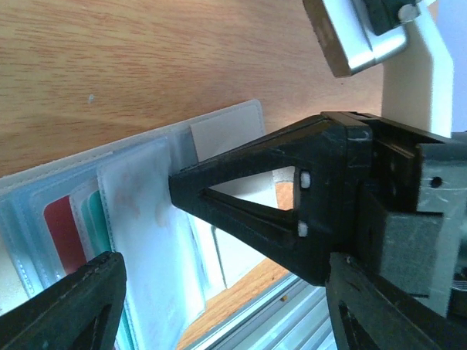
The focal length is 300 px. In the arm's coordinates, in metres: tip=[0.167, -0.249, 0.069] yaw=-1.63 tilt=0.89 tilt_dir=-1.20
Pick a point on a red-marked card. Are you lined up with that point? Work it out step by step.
Red-marked card: pixel (59, 216)
Spot straight below the gripper: (132, 228)
Error right in the picture ~ -0.027 m
Error up in the picture ~ 0.008 m
Picture right, in the arm's axes = (cos(yaw), sin(yaw)) = (cos(-1.63), sin(-1.63)) = (-0.059, -0.998)
Picture up, in the arm's axes = (-sin(yaw), cos(yaw)) = (0.998, -0.059)
Move = error right * picture right + error up * picture up = -0.027 * (-0.059, -0.998) + 0.008 * (0.998, -0.059) = (0.010, 0.026) m
New position = tip + move = (0.167, -0.249) + (0.010, 0.026) = (0.177, -0.223) m
Distance to move = sqrt(0.010**2 + 0.026**2) = 0.028 m
Lined up (within 0.02 m)? 0.028 >= 0.02, so no
